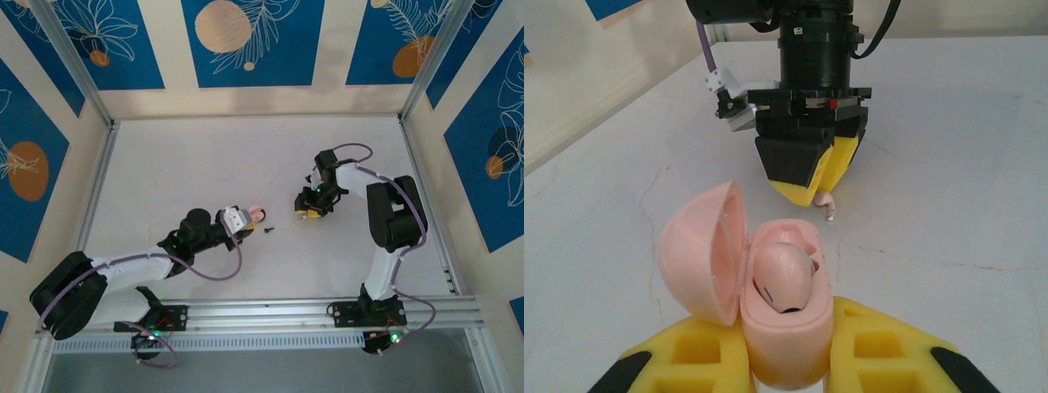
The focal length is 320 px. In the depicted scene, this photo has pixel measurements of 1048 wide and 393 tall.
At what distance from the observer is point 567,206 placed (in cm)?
39.3

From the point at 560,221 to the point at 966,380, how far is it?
43.6 cm

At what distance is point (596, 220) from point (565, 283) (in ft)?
0.265

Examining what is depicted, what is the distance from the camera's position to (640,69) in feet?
2.057

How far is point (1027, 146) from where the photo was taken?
0.312m

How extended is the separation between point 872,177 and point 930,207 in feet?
0.213

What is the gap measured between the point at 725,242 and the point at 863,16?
0.666 meters

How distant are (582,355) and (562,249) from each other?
0.139 metres

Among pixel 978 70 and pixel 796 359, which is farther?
pixel 978 70

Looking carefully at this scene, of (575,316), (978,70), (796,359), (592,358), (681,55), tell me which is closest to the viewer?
(796,359)

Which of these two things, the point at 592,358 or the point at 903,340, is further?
the point at 592,358

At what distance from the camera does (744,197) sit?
1.122 feet

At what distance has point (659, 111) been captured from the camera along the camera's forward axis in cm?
53.8

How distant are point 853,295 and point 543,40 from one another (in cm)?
57.6

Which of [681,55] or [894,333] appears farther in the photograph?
[681,55]

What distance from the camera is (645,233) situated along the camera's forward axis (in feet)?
1.084

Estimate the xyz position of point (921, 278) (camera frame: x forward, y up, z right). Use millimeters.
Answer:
(237, -61, 100)

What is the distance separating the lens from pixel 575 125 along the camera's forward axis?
21.32 inches

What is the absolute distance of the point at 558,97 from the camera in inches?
20.23

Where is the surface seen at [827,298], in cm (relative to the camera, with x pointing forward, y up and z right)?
(6.8, -2.2, 0.9)

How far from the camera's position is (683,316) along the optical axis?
253 millimetres

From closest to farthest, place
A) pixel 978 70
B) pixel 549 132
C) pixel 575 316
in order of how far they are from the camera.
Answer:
1. pixel 575 316
2. pixel 978 70
3. pixel 549 132

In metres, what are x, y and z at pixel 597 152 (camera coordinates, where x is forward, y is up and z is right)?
(0.477, 0.065, -0.283)
